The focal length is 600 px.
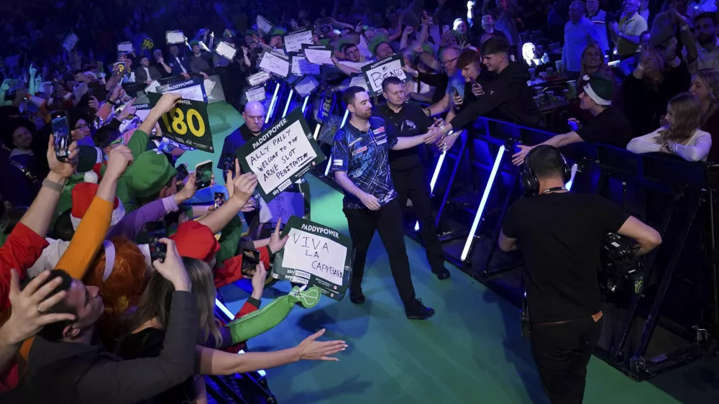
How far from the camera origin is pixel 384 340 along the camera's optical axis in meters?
5.34

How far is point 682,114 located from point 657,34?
10.9ft

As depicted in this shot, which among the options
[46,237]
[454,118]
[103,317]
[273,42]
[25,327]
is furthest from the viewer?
[273,42]

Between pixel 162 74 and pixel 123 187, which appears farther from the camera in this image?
pixel 162 74

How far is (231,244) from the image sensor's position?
14.0 feet

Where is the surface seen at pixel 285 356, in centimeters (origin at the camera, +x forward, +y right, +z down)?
(280, -35, 72)

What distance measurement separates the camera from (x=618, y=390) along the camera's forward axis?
14.0ft

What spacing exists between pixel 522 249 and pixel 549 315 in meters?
0.40

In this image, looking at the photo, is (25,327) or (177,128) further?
(177,128)

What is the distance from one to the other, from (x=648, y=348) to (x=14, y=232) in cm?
438

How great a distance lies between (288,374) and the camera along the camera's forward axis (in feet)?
16.2

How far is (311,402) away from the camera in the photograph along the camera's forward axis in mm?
4578

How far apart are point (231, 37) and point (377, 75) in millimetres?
10697

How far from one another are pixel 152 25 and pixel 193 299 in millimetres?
20662

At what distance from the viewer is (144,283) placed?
9.91ft

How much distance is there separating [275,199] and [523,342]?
2712 mm

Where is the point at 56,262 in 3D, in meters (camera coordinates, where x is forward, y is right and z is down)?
(3.17, -1.60, 0.32)

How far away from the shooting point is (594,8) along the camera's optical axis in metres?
9.55

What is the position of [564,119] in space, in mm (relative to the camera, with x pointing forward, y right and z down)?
(7707, 2632, -1059)

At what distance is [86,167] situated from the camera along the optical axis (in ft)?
14.8

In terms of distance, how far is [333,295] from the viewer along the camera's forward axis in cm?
407

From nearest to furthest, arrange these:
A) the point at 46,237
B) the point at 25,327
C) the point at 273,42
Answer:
the point at 25,327, the point at 46,237, the point at 273,42

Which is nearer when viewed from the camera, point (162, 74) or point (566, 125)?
point (566, 125)
